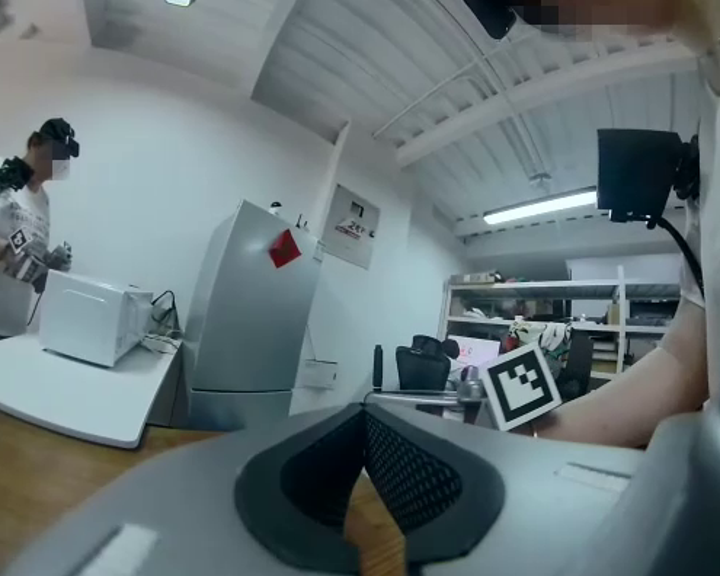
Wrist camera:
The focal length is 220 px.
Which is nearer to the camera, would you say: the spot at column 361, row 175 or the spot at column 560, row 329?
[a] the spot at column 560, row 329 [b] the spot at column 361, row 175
a
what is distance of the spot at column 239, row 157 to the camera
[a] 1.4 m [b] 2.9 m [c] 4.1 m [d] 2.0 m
a
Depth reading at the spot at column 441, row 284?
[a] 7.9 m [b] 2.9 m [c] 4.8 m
b
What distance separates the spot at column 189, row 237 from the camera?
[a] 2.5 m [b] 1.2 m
b
